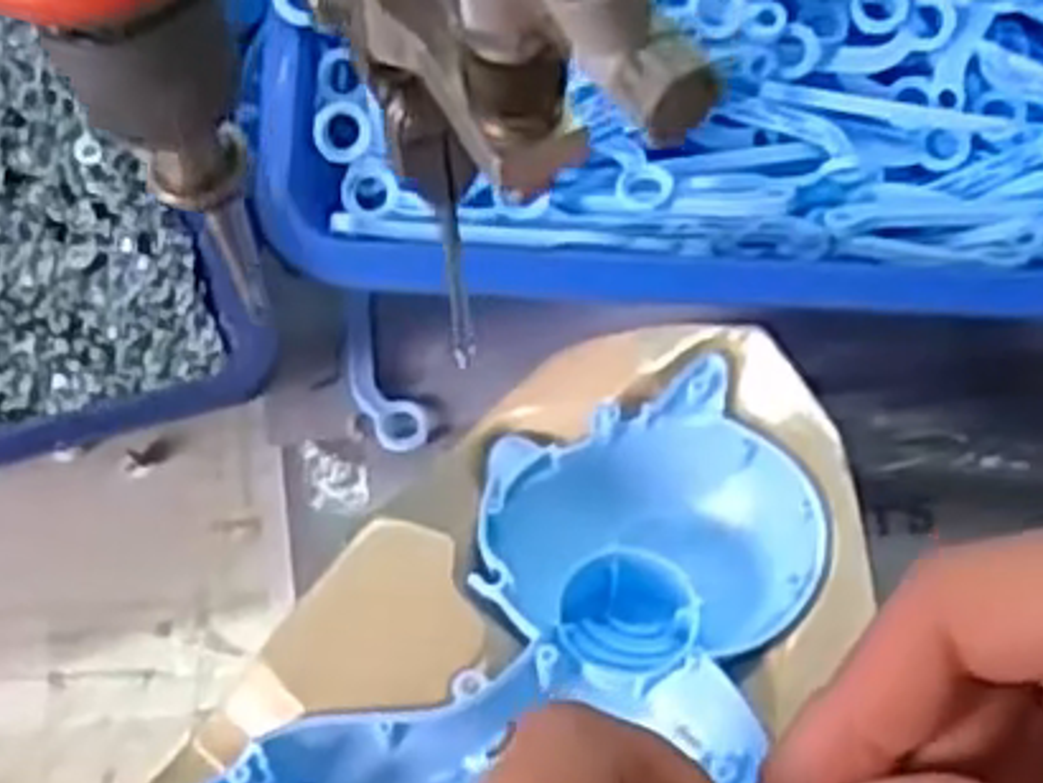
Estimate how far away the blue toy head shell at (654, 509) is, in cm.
33.4
